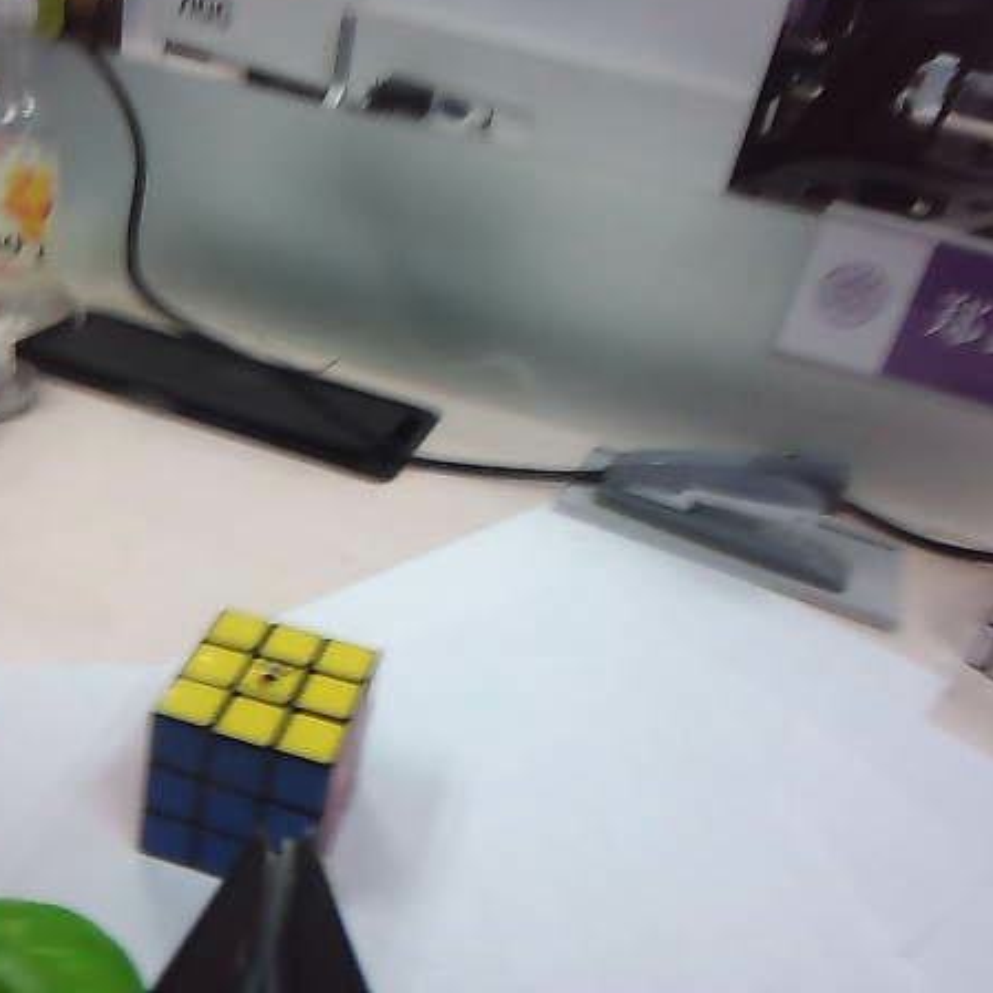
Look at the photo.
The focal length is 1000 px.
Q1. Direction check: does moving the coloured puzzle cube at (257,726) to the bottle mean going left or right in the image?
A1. Left

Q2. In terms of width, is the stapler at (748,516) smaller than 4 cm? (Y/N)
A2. N

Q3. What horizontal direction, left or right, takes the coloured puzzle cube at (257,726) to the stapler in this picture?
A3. Right

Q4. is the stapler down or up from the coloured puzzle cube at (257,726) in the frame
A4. Up

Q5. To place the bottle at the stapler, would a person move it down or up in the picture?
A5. Down

